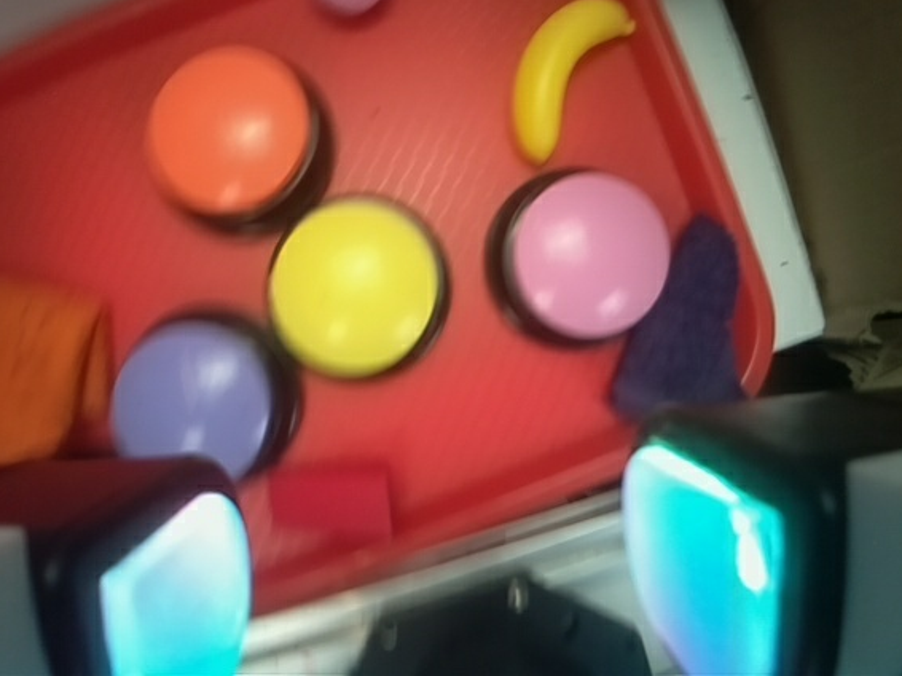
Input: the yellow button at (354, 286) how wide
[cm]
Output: 7.9
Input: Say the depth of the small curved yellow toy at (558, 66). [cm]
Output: 24.6
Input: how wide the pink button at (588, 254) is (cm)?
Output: 7.6
